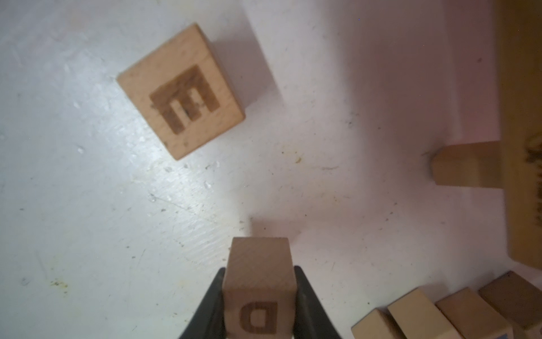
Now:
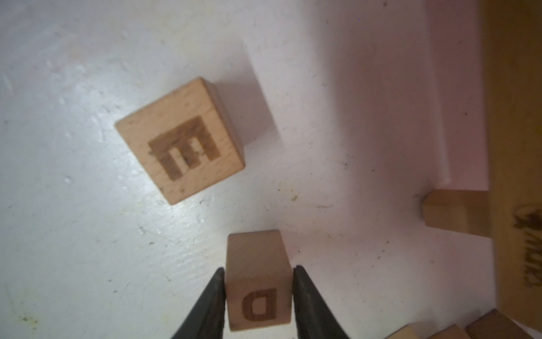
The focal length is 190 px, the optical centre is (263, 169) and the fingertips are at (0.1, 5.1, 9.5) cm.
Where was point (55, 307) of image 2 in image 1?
[82, 273]
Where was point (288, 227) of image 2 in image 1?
[294, 191]
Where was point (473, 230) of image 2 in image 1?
[485, 183]
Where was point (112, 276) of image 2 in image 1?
[129, 243]
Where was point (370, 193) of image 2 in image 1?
[376, 153]
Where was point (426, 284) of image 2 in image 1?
[436, 246]
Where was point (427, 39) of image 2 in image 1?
out of view
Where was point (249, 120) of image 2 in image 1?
[248, 79]
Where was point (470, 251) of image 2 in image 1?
[483, 210]
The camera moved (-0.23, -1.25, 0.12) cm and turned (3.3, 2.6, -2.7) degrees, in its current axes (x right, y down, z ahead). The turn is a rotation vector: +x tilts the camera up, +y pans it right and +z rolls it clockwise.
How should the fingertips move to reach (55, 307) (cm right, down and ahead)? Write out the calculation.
Same point in image 1: (82, 273)
Lens distortion: small
Without the rotation = (82, 273) rotated by (-3.3, -2.6, 2.7) degrees = (53, 283)
Disparity in y = 283 - 307 = -24 px
Pixels from centre = 283 - 169 = 114 px
Depth = (focal length * move down - pixels from centre * move ahead) / disparity = (190 * (-1.25) - 114 * 0.12) / (-24) = (-237.5 - 13.68) / (-24) = -251.18 / (-24) = 10.5 cm
Right of the camera: about -11.5 cm
Down from the camera: about 7.2 cm
Offset = (right, down, depth) - fingertips = (-11.5, 7.2, 10.5) - (0.1, 5.1, 9.5) = (-11.6, 2.1, 1.0) cm
Would the fingertips close on that exact spot? no
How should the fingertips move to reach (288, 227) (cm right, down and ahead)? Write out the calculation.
Same point in image 1: (294, 191)
Lens distortion: small, but non-square pixels can throw off triangulation
Depth: about 11.0 cm
Right of the camera: about 1.5 cm
Down from the camera: about 3.2 cm
Offset = (right, down, depth) - fingertips = (1.5, 3.2, 11.0) - (0.1, 5.1, 9.5) = (1.4, -1.9, 1.5) cm
Would the fingertips close on that exact spot? no
